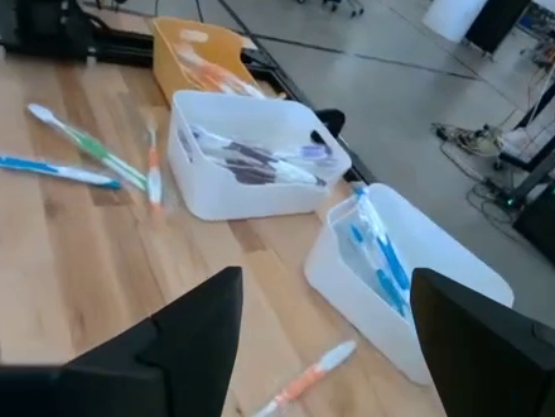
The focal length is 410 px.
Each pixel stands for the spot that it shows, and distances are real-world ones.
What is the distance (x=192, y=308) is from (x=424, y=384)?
0.393 meters

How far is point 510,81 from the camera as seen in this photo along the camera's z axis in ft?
17.324

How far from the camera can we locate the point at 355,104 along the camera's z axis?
10.373 ft

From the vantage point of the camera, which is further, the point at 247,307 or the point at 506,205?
the point at 506,205

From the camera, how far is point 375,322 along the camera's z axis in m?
0.401

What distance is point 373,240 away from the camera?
43.1 cm

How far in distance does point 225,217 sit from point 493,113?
177.85 inches

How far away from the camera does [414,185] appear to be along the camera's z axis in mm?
2570

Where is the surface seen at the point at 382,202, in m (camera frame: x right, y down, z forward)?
(0.122, -0.006, 0.473)

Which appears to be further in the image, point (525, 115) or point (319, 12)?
point (319, 12)

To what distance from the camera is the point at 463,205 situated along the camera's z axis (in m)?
2.637

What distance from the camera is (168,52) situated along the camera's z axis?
1.804 feet

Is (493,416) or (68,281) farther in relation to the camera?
(68,281)

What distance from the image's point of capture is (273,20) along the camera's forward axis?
381.4 centimetres

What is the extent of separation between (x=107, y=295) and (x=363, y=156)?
2.397 metres

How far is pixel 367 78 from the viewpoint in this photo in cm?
366.9

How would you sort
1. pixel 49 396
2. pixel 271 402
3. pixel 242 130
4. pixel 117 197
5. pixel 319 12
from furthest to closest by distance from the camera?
pixel 319 12
pixel 242 130
pixel 117 197
pixel 271 402
pixel 49 396

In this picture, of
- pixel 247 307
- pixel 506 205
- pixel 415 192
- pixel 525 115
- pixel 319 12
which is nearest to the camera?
pixel 247 307

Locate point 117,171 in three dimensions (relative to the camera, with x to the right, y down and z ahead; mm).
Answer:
(-175, -41, 456)

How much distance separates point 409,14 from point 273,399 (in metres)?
6.376

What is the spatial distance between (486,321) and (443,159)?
127.00 inches

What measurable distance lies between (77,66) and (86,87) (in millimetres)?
54

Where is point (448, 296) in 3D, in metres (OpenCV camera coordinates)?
(0.036, 0.018, 0.085)
